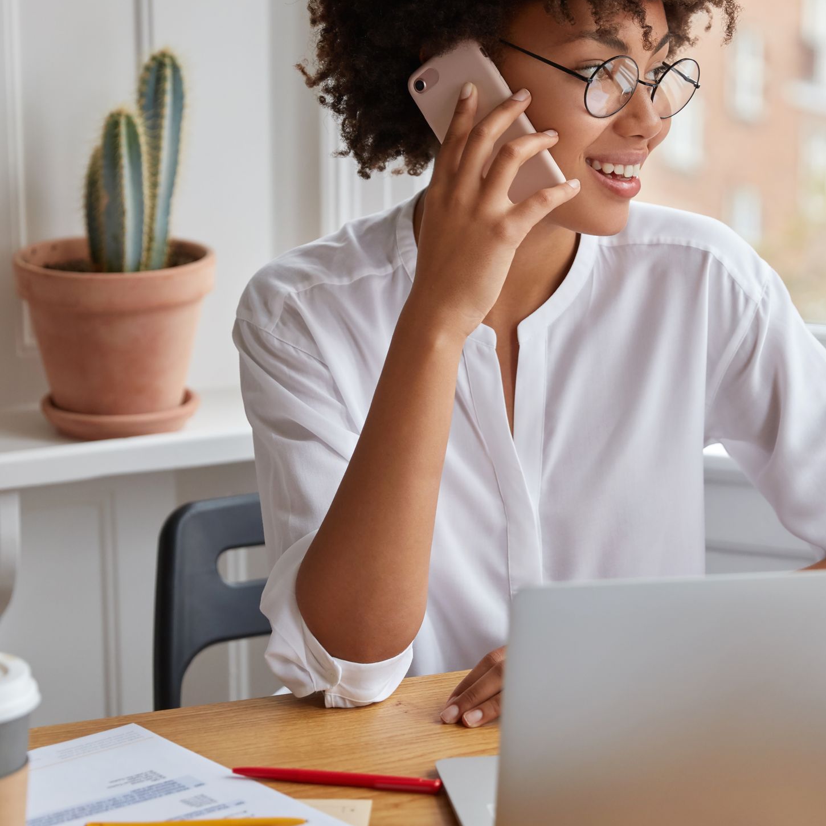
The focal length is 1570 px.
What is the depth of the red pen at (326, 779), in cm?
112.2
